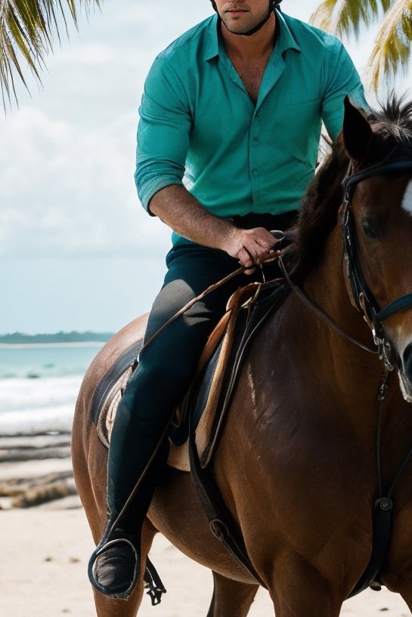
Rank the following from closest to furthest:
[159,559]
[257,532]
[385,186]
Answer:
[385,186] < [257,532] < [159,559]

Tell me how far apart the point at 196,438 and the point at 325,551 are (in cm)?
78

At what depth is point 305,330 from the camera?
10.8ft

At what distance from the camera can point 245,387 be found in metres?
3.48

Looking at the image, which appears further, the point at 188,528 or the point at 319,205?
the point at 188,528

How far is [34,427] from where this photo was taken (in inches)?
1297

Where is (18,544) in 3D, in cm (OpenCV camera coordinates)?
(-251, 316, 1407)

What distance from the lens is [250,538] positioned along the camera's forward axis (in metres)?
3.34

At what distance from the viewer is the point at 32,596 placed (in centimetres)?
1157

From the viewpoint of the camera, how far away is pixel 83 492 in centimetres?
546

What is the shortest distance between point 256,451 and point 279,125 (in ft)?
4.34

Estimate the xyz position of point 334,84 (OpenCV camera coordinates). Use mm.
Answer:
(493, -860, 3999)

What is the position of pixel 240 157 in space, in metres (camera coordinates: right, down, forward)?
(0.13, -0.58, 4.00)

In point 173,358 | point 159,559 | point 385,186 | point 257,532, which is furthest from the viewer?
point 159,559

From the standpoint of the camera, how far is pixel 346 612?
9369mm

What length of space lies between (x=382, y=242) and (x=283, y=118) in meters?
1.36

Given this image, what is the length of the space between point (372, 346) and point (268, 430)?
48cm

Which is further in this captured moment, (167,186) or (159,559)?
(159,559)

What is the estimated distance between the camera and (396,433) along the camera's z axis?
311 centimetres

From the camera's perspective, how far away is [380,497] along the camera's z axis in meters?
3.08

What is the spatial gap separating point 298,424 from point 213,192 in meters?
1.25

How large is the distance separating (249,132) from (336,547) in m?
1.65

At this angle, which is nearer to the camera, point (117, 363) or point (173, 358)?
point (173, 358)
